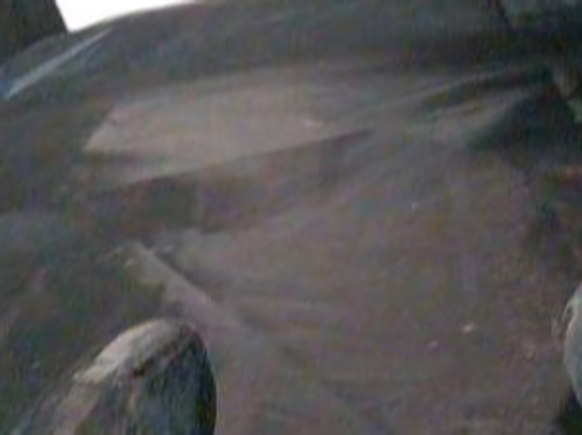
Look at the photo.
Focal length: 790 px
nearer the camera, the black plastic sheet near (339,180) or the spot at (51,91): the black plastic sheet near (339,180)
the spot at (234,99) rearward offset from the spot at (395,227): 13.2 centimeters
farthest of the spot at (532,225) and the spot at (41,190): the spot at (41,190)
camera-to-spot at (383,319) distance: 16.6 centimeters
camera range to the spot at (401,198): 21.3 centimeters
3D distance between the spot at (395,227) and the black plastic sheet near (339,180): 3.7 centimeters
